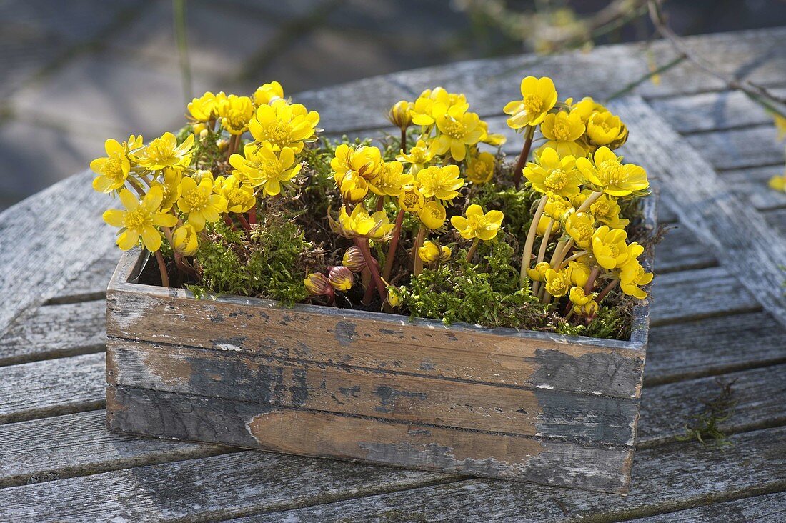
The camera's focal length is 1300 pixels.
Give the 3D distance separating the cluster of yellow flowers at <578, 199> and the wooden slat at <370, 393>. 13.4 cm.
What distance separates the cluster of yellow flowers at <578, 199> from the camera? 60.8 cm.
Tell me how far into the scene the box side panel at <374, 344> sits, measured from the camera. 60.5 cm.
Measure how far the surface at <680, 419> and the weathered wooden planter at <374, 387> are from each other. 17.2 cm.
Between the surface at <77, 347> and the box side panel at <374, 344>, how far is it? 19.6 cm.
